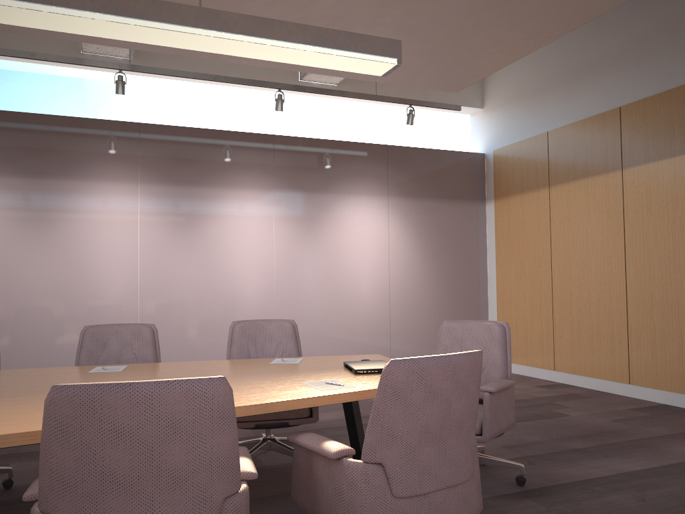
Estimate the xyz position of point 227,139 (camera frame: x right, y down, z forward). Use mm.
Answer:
(-1366, -1390, 7024)

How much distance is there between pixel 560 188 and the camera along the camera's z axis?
7.07 meters

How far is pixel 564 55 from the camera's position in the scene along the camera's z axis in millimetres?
7021

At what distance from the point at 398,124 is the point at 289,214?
2.20 meters

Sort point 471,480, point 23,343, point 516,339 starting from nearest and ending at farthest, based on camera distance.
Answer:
point 471,480
point 23,343
point 516,339

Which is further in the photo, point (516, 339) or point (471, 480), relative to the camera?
point (516, 339)

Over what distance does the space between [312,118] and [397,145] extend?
1.17m

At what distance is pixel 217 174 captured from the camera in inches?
274

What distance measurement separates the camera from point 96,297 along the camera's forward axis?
21.0 feet

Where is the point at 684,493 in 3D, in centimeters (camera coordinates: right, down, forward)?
(192, 133, 334)

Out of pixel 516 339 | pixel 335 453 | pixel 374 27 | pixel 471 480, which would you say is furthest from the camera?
pixel 516 339

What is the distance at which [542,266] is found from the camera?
7.34m

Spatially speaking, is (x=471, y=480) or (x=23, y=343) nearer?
(x=471, y=480)

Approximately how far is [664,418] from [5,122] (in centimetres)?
695

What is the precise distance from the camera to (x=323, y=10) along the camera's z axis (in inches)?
162

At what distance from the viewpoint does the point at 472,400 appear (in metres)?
2.18

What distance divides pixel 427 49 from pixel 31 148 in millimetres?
4223

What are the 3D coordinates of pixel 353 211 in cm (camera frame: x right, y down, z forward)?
(14, -58, 761)

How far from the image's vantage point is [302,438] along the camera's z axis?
2.24 metres

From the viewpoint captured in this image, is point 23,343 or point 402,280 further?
point 402,280

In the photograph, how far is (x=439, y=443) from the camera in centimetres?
208

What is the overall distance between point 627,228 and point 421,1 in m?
3.57

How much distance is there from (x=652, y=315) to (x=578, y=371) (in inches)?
47.4
